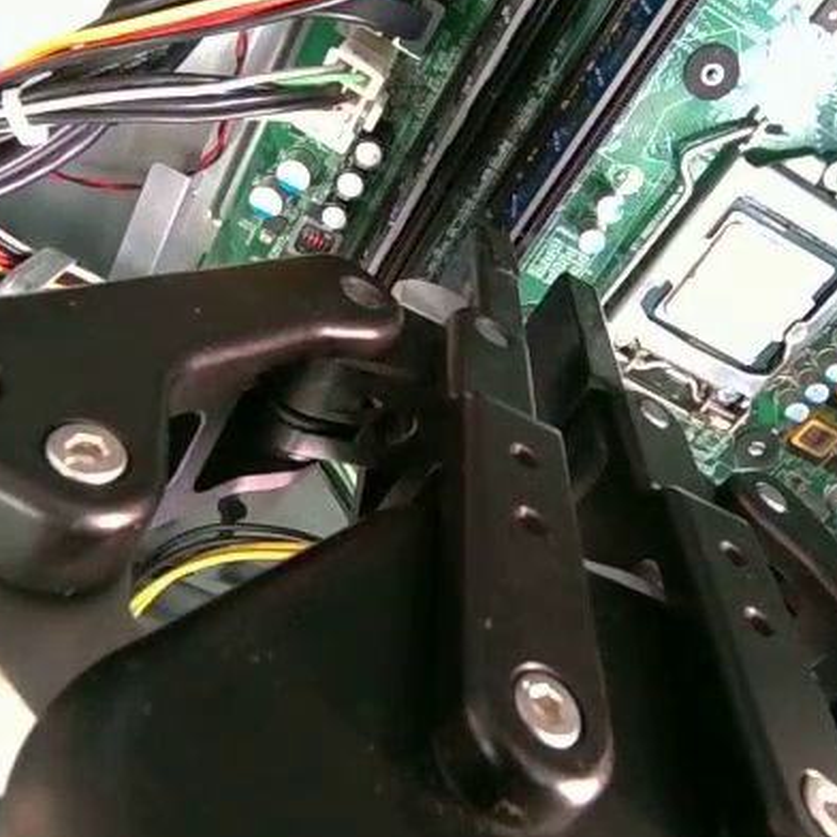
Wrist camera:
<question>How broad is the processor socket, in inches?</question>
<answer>Approx. 2.2 inches.</answer>
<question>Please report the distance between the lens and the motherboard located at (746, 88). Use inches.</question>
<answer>Approx. 7.3 inches.</answer>
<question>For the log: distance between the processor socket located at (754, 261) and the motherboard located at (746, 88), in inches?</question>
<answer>Approx. 1.6 inches.</answer>
